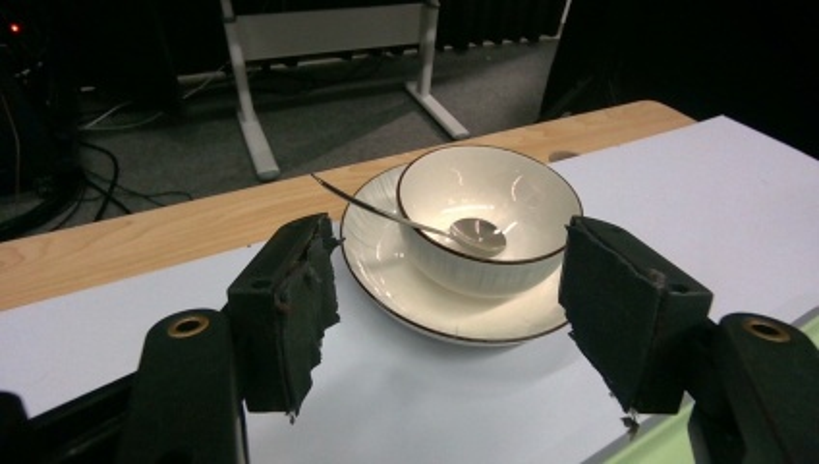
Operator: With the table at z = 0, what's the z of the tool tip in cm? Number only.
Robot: 14.9
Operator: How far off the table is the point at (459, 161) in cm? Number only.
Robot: 6.7
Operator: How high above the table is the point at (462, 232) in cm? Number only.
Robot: 3.4
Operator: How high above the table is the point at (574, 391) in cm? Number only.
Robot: 0.0
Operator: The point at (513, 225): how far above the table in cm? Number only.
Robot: 3.8
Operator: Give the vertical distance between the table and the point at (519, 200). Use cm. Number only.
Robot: 5.1
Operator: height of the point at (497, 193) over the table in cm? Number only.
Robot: 5.0
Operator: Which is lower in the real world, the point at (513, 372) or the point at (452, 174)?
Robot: point at (513, 372)
